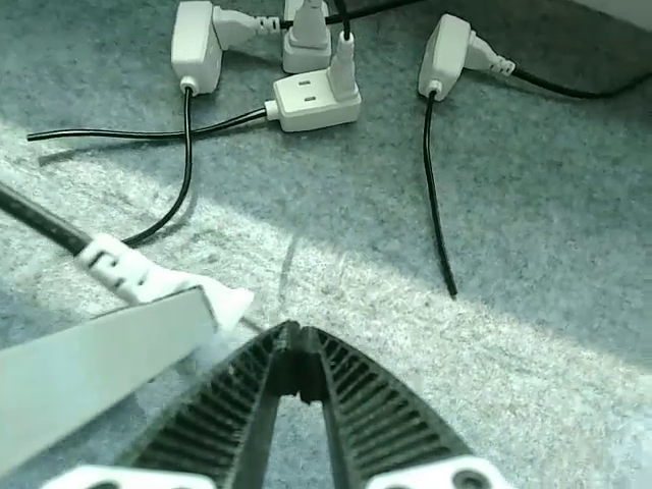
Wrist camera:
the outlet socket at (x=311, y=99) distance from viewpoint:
244 mm
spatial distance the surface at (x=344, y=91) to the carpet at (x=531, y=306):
150 mm
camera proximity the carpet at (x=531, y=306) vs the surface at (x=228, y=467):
the surface at (x=228, y=467)
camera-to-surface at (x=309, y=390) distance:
118 mm
